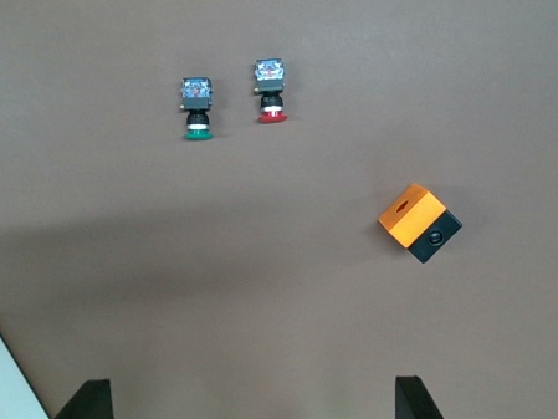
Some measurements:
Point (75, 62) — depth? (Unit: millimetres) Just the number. 638
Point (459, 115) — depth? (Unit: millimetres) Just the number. 650
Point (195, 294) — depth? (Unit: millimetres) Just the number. 704
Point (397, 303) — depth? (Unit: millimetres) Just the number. 708
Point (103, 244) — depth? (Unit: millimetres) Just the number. 689
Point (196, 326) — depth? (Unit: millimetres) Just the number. 715
